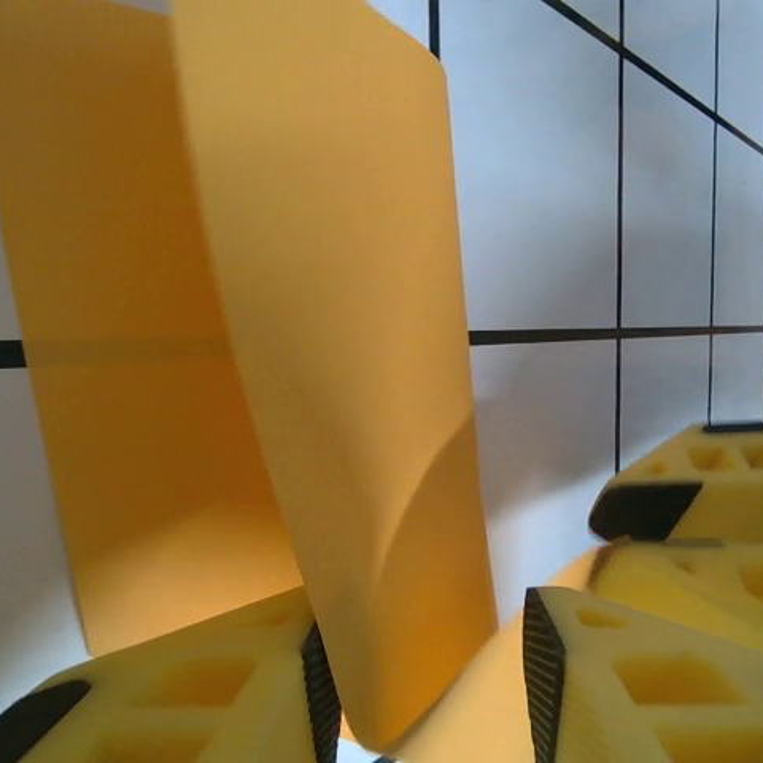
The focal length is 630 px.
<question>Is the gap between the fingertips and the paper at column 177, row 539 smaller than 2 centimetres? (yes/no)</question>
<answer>no</answer>
